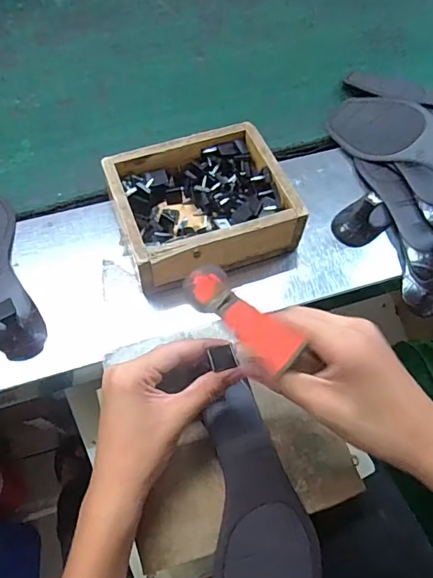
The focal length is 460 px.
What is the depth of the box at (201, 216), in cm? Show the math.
Edges: (123, 243), (296, 190)
Real span ≈ 19.6 cm
Span in pixels = √((296 - 123)² + (243 - 190)²) = 181 px
Depth = focal length · real span / span in pixels = 460 · 19.6 / 181 = 49.8 cm
